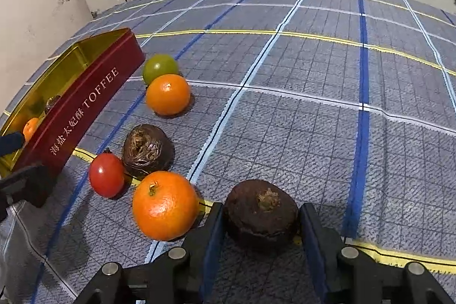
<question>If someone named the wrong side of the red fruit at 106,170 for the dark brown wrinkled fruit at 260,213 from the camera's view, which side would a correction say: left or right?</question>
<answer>Right</answer>
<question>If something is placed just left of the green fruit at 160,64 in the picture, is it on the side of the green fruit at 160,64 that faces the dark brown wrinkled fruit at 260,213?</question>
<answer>No</answer>
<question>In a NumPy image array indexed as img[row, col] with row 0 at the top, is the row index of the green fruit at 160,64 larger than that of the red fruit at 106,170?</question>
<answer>No</answer>
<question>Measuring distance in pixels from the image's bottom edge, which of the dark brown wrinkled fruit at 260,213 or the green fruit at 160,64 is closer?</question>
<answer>The dark brown wrinkled fruit</answer>
